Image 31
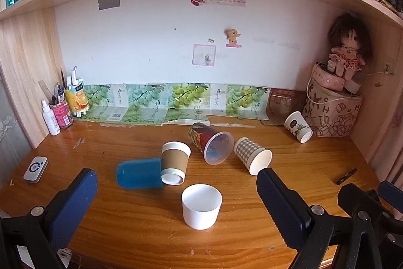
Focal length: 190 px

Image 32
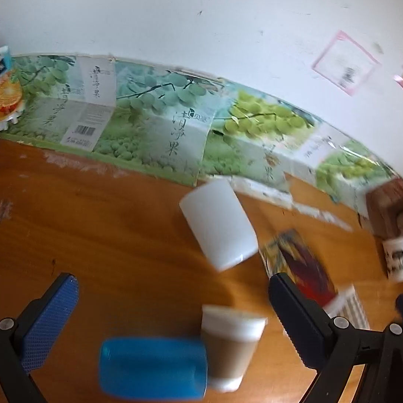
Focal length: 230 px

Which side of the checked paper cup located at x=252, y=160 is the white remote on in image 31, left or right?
left
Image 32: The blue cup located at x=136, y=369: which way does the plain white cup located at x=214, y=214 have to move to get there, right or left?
left
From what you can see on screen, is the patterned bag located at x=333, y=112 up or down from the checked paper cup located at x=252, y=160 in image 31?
up
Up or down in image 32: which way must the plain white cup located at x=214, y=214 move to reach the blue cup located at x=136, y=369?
down
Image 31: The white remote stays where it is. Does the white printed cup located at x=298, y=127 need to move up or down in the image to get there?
down
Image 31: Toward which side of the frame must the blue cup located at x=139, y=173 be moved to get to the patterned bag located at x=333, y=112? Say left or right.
right
